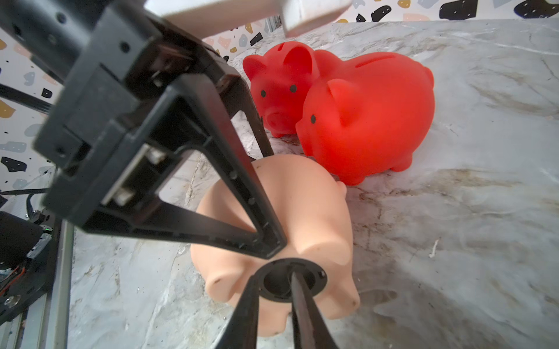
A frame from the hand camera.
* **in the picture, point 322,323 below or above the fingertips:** below
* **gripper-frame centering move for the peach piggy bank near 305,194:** right by 0.016 m, up by 0.028 m
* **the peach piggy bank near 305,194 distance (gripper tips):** 0.046 m
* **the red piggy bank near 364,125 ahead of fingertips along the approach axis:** 0.087 m
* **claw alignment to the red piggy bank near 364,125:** right by 0.066 m, up by 0.051 m
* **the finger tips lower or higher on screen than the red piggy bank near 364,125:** lower
